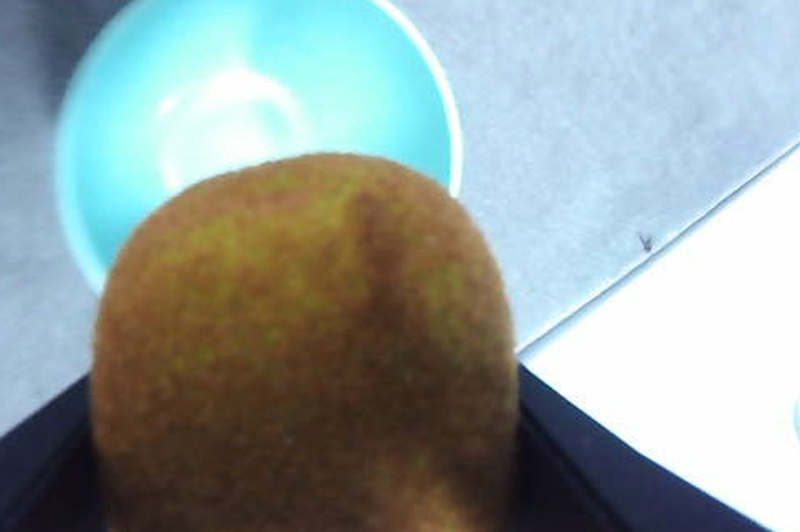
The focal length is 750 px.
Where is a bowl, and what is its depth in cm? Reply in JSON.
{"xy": [149, 118], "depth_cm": 26.7}
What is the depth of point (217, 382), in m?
0.078
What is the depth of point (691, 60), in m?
0.319
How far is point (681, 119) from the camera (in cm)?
31.9
